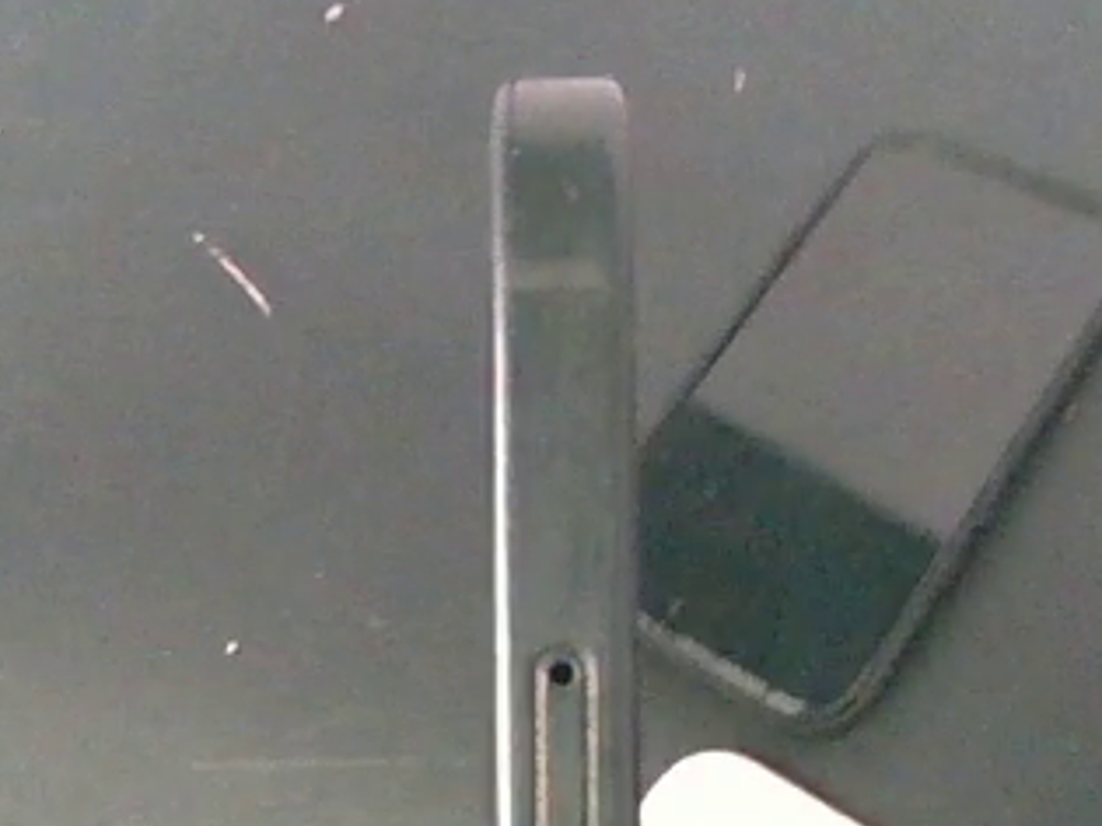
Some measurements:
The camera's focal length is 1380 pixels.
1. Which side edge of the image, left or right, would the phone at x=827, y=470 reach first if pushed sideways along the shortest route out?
Right.
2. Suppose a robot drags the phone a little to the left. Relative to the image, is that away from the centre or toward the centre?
Toward the centre.
